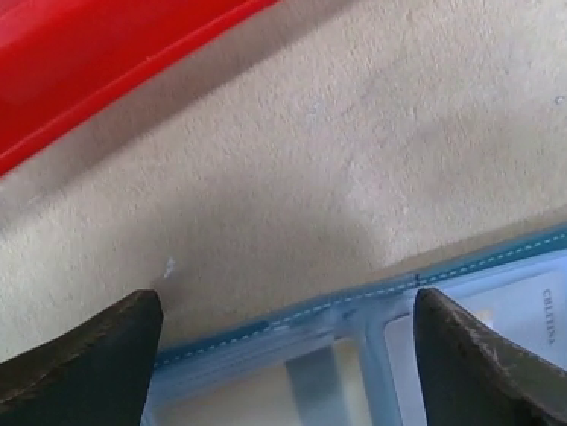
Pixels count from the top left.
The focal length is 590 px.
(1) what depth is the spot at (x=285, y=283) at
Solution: roughly 160 mm
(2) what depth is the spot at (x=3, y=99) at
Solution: roughly 97 mm
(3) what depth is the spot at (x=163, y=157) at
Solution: roughly 145 mm
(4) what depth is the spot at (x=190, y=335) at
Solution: roughly 159 mm
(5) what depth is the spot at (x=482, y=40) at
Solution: roughly 153 mm
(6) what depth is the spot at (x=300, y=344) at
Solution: roughly 157 mm
